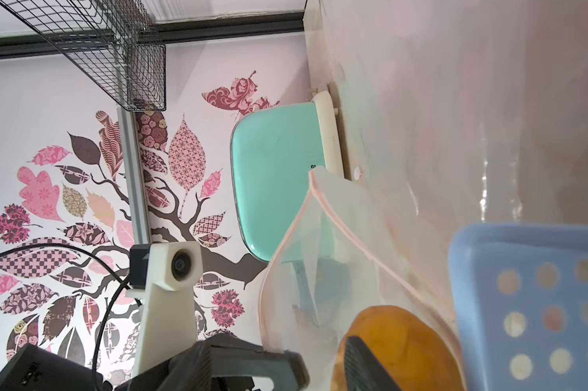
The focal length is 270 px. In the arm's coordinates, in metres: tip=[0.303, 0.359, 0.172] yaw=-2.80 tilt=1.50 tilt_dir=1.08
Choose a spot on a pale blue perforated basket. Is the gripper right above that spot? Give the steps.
Pale blue perforated basket: pixel (559, 292)
Where the gripper would land: (515, 329)
Offset right in the image ≈ -0.010 m, after correcting for the viewing angle (in raw pixels, the point is right of the landing spot)
Offset up in the image ≈ 0.001 m
Image right, in the arm's axes = (cos(yaw), sin(yaw)) = (cos(-2.80), sin(-2.80)) = (-0.942, -0.335)
Image up, in the arm's axes = (-sin(yaw), cos(yaw)) = (0.335, -0.942)
Move = offset right × image right + offset up × image up = -0.010 × (-0.942, -0.335) + 0.001 × (0.335, -0.942) = (0.010, 0.002) m
Target = tip + move = (0.303, 0.359) + (0.010, 0.002) = (0.313, 0.361) m
Distance to move = √(0.010² + 0.002²) = 0.010 m
Lined up (within 0.02 m)? 0.010 < 0.02, so yes
